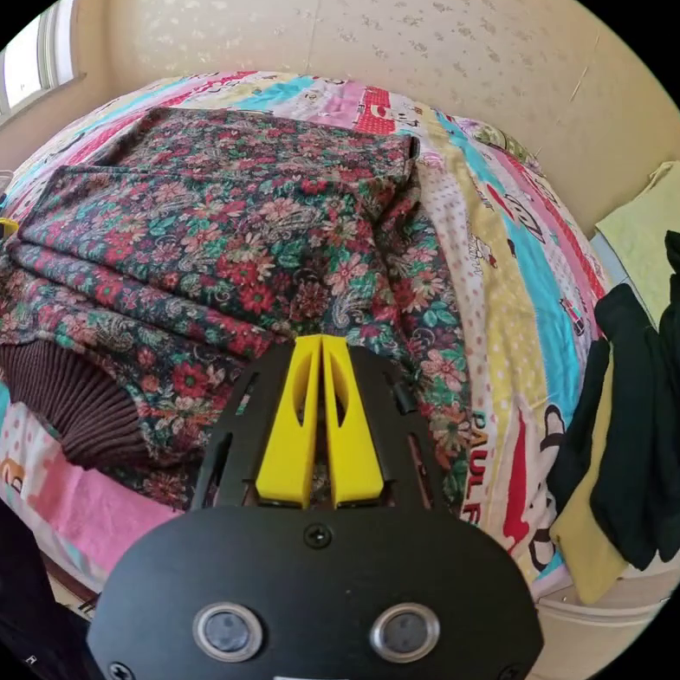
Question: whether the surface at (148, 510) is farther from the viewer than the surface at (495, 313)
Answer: no

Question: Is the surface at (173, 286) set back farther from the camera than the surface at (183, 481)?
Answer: yes

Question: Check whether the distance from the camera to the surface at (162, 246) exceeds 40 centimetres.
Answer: no

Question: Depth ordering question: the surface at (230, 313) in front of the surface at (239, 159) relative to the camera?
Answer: yes

